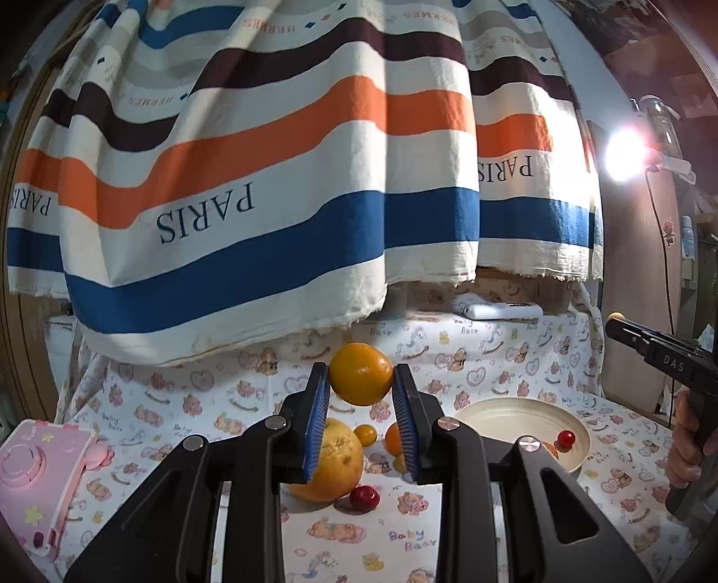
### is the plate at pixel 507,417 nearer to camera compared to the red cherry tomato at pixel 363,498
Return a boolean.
false

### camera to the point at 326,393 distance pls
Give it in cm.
approx. 10.6 cm

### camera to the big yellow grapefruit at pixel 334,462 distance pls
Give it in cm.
approx. 20.3 cm

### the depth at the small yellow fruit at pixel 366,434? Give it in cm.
approx. 30.6 cm

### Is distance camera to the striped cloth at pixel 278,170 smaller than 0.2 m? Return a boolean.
false

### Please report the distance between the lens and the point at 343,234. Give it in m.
approx. 0.237 m

